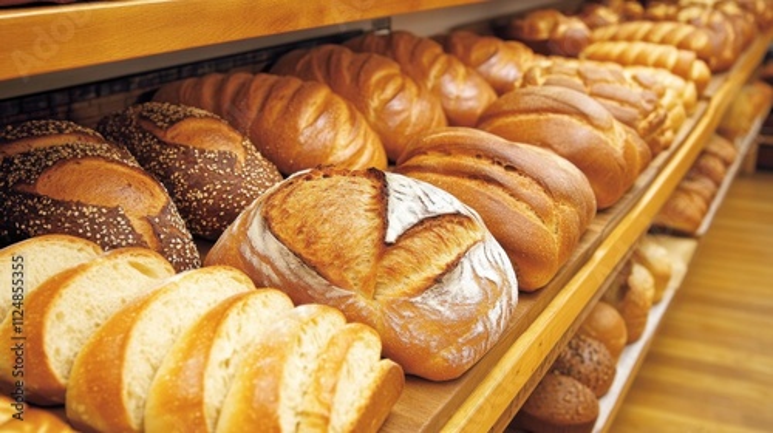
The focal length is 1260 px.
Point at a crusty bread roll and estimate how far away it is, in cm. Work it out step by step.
Location: (382, 262)
Endpoints: (246, 209), (509, 314)
Apparent span = sqrt((509 - 246)^2 + (314 - 209)^2) = 283 px
Real span: about 24.7 cm
Distance from the camera = focal length * real span / apparent span = 1260 * 24.7 / 283 = 110.0 cm
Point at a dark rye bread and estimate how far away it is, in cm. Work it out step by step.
Location: (194, 161)
Endpoints: (119, 112), (252, 200)
Apparent span = sqrt((252 - 119)^2 + (200 - 112)^2) = 159 px
Real span: about 16.3 cm
Distance from the camera = focal length * real span / apparent span = 1260 * 16.3 / 159 = 129.2 cm
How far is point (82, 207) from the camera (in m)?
1.13
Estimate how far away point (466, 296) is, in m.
1.10
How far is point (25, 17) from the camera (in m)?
0.92
